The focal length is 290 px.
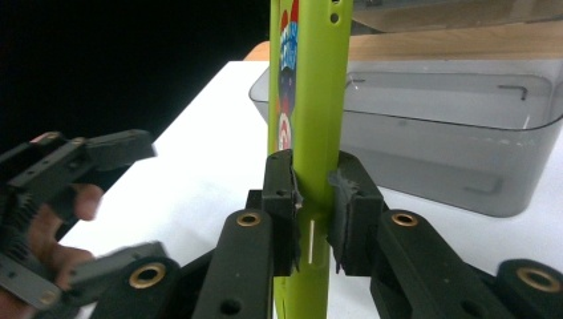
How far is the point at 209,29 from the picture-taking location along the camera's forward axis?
1043mm

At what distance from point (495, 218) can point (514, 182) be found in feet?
0.16

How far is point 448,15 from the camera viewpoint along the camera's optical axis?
0.32 meters

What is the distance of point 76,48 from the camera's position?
29.23 inches

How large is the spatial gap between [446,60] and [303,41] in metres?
0.33

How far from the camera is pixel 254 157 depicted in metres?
0.37

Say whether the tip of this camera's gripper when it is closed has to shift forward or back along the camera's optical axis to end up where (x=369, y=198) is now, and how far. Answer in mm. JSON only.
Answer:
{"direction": "back", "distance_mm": 40}

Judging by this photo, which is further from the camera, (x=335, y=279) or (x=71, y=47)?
(x=71, y=47)

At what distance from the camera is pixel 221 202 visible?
343mm

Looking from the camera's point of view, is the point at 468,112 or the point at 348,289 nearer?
the point at 348,289

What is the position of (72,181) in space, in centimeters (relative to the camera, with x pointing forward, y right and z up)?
(18.7, -13.6, -1.5)

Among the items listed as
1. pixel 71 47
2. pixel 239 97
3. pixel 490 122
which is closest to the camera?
pixel 490 122

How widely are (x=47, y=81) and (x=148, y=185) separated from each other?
1.715 feet

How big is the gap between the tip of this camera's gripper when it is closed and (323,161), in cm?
2.9

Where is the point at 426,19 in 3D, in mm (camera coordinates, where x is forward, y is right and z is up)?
(318, 162, 155)

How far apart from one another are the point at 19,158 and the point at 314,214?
20.2 centimetres

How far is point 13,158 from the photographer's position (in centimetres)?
18.0

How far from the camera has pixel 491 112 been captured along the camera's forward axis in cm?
27.0

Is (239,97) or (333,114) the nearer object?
(333,114)

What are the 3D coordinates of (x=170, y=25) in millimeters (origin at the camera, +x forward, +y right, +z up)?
(931, -358, 431)

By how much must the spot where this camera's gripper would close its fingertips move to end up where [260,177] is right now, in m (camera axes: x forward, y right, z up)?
(0.228, -0.032, -0.015)

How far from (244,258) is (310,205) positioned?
34mm

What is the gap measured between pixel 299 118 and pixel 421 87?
0.974 feet

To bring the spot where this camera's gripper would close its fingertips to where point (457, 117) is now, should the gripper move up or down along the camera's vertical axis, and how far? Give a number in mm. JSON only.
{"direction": "up", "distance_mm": 47}

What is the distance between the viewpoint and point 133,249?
134mm

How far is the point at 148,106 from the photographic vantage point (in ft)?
2.94

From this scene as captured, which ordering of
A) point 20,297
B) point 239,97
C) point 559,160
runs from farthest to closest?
point 239,97
point 559,160
point 20,297
